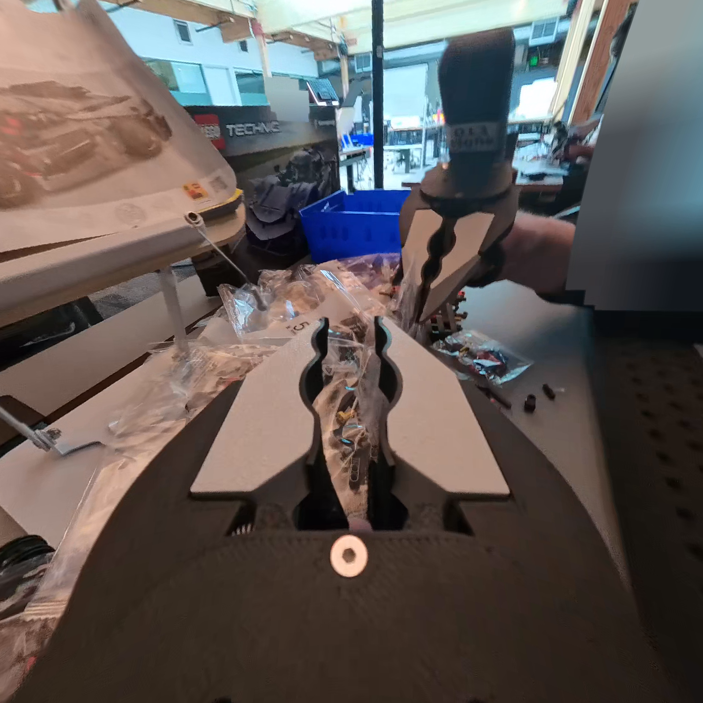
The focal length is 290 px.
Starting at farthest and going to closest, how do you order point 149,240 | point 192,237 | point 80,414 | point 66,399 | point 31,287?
point 66,399, point 80,414, point 192,237, point 149,240, point 31,287

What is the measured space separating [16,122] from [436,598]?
338 mm

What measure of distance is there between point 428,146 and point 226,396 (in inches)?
238.57

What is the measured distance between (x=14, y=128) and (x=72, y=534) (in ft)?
0.87

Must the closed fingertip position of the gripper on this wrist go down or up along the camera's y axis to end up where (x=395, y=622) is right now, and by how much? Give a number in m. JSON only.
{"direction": "down", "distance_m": 0.054}

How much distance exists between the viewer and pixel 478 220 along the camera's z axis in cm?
22.5

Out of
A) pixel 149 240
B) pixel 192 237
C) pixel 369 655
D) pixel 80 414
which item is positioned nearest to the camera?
pixel 369 655

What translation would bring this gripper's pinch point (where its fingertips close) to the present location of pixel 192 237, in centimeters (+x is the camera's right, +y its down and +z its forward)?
(-13.2, -7.8, 9.2)

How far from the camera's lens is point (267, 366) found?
9.9 centimetres

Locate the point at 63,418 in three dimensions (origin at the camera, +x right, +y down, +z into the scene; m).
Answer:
(-0.305, 0.071, 0.312)

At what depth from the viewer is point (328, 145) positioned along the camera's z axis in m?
0.63

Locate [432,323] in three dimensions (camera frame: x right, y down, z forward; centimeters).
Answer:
(10.6, -3.6, 38.4)

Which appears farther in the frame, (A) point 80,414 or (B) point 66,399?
(B) point 66,399

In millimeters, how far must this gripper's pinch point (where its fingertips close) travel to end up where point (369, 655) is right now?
125

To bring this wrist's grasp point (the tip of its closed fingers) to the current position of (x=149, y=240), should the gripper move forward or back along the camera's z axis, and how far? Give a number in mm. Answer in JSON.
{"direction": "forward", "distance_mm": 64}

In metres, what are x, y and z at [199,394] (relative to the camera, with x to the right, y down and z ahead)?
(-0.154, 0.043, 0.300)

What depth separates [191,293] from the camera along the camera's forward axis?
541 mm

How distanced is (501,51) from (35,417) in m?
0.52

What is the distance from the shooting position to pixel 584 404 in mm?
284

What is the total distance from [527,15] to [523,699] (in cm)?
699.3

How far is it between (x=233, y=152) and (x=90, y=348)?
1.165ft

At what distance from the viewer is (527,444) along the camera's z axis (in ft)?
0.24

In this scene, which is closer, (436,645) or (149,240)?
(436,645)

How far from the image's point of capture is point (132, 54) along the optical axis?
0.816 feet

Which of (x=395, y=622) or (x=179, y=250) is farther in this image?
(x=179, y=250)

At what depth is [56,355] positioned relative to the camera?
413 mm

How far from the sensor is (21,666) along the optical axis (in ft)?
0.49
